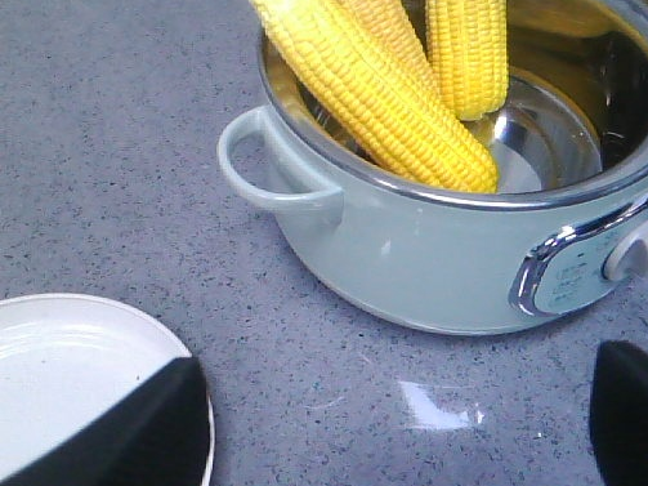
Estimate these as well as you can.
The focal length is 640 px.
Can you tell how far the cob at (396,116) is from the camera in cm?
about 33.8 cm
